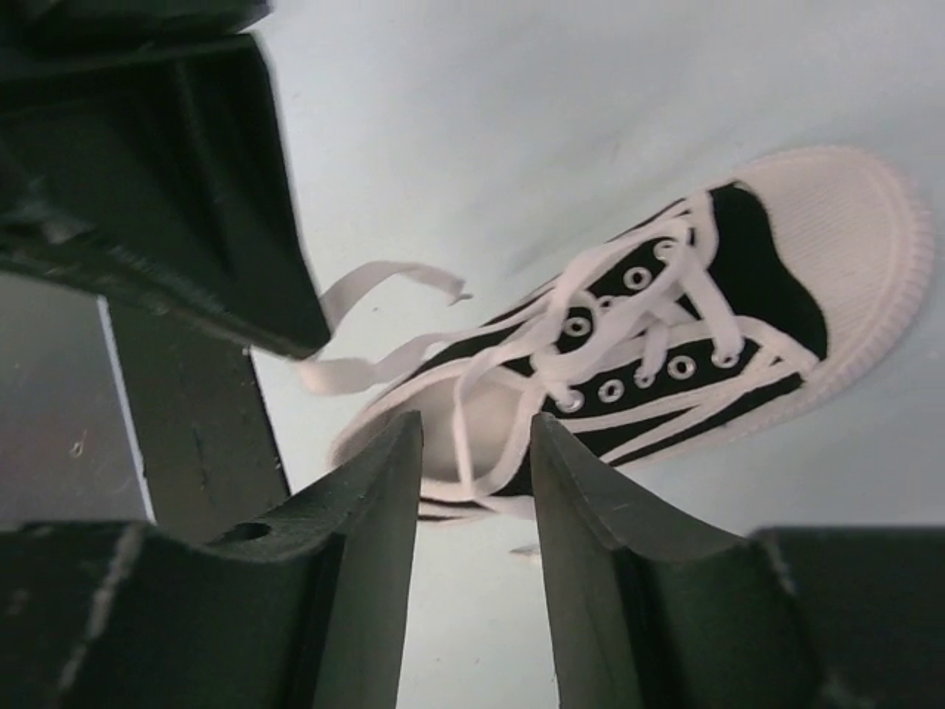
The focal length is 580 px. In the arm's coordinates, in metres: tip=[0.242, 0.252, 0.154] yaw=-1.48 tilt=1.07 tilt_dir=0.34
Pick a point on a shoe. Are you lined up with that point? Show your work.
Shoe: at (716, 321)
Spot straight below the gripper: (600, 425)
Error right in the image: about 0.055 m
Error up in the image: about 0.035 m
Image right, in the arm's axes = (cos(yaw), sin(yaw)) = (cos(-1.48), sin(-1.48)) = (0.091, -0.996)
Image up, in the arm's axes = (-sin(yaw), cos(yaw)) = (0.996, 0.091)
Move = error right * image right + error up * image up = 0.055 * (0.091, -0.996) + 0.035 * (0.996, 0.091) = (0.040, -0.052) m
New position = tip + move = (0.242, 0.252) + (0.040, -0.052) = (0.282, 0.200) m
Length of the move = sqrt(0.040^2 + (-0.052)^2) = 0.066 m
Lined up (within 0.02 m)? 0.066 >= 0.02, so no
